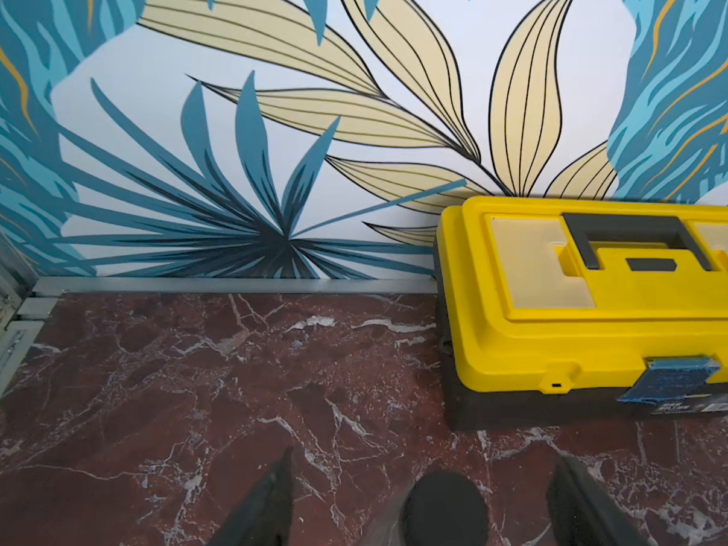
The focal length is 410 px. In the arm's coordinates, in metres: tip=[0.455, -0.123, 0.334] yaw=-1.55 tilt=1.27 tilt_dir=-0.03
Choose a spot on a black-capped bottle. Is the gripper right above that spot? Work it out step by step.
Black-capped bottle: at (444, 523)
Going straight down, the gripper lands at: (393, 535)
Error right in the image ~ 0.017 m
Error up in the image ~ 0.004 m
Image right, in the arm's axes = (cos(yaw), sin(yaw)) = (cos(-1.55), sin(-1.55)) = (0.021, -1.000)
Image up, in the arm's axes = (-sin(yaw), cos(yaw)) = (1.000, 0.021)
Move = error right * image right + error up * image up = 0.017 * (0.021, -1.000) + 0.004 * (1.000, 0.021) = (0.004, -0.017) m
New position = tip + move = (0.455, -0.123) + (0.004, -0.017) = (0.459, -0.140) m
Length of the move = sqrt(0.004**2 + (-0.017)**2) = 0.017 m
Lined up (within 0.02 m)? 0.017 < 0.02, so yes
